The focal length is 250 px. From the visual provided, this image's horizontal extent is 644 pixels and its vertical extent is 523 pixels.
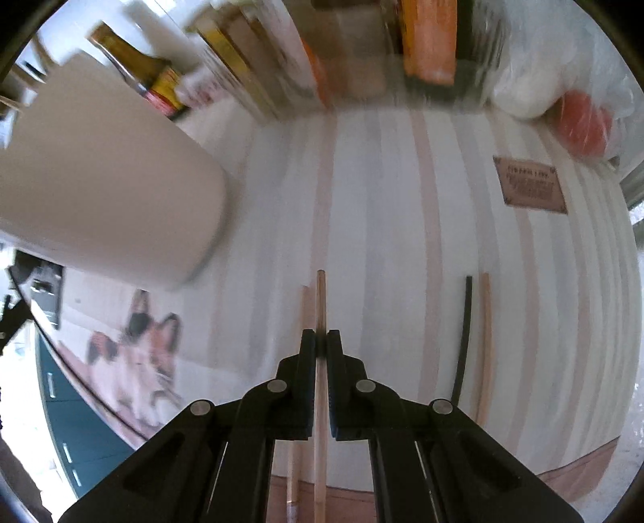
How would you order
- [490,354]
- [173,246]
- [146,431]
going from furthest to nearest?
[146,431]
[173,246]
[490,354]

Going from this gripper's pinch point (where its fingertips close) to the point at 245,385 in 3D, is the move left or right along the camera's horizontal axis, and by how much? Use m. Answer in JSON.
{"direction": "left", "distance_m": 0.060}

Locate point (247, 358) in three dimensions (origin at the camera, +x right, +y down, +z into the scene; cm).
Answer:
(-5.7, 6.6, 17.9)

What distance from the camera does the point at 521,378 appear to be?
0.401ft

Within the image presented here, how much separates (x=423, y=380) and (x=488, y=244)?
0.106m

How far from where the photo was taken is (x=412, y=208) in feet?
0.549

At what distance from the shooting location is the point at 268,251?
0.628ft

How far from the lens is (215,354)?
0.188 meters

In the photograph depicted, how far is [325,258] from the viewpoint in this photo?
0.178 m

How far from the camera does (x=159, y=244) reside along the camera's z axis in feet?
0.518

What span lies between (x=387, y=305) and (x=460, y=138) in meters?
0.158

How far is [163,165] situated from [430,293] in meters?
0.202

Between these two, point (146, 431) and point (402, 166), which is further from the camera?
point (146, 431)

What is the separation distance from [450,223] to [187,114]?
38.0 cm

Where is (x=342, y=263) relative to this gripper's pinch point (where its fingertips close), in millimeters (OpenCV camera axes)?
(14, -44, 44)

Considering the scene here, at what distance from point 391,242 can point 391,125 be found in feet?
0.364

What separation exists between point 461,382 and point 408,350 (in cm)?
4.6

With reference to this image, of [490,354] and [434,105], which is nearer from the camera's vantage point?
[490,354]

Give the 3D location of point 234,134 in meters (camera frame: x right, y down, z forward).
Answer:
(-0.095, -0.156, 0.234)

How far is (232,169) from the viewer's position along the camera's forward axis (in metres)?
0.221

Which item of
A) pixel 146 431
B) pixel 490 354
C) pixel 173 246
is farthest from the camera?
pixel 146 431

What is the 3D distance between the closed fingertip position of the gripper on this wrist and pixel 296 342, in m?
0.048

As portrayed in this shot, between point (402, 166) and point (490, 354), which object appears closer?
point (490, 354)

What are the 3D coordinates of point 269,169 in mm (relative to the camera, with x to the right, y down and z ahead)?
(-46, -94, 208)

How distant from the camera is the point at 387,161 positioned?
18.0 centimetres

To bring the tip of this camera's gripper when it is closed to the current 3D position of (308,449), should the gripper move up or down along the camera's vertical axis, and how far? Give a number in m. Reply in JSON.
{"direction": "down", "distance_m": 0.096}

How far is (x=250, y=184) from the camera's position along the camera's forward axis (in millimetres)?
210
